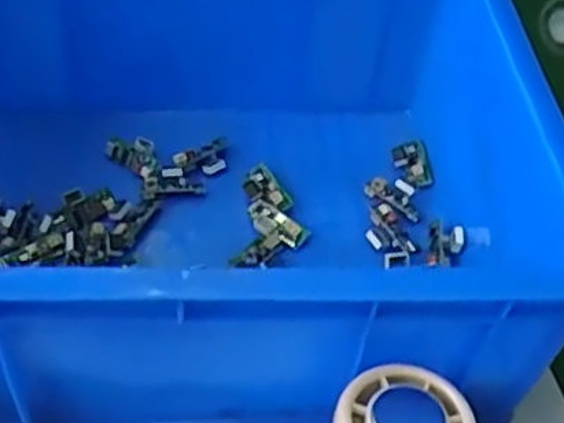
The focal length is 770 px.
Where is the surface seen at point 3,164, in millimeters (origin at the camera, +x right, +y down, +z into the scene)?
(-196, -33, 536)

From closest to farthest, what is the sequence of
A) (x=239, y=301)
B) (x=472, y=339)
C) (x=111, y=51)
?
(x=239, y=301), (x=472, y=339), (x=111, y=51)

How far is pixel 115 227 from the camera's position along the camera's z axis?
0.437m

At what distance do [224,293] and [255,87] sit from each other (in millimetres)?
243

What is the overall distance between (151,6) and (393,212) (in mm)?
182

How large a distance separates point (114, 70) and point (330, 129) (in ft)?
0.462

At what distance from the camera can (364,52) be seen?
19.32 inches

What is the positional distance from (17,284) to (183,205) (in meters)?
0.194

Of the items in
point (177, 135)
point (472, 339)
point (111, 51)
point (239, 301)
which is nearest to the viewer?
point (239, 301)

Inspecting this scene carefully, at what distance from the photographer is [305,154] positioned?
493mm

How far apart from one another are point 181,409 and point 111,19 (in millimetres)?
225

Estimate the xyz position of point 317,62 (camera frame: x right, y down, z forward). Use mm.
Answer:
(21, -91, 487)

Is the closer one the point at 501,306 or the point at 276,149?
the point at 501,306

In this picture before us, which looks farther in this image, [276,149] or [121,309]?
[276,149]

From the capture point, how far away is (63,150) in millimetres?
523

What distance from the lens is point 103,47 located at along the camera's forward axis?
17.83 inches

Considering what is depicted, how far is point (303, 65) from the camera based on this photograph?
1.591 feet

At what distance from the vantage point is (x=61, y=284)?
10.55 inches

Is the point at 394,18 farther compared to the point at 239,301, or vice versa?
the point at 394,18

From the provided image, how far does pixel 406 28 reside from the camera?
0.485m

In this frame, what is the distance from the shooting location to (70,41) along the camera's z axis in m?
0.458

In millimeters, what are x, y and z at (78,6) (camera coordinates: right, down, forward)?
(-113, -113, 434)

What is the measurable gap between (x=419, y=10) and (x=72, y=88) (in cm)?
21.7
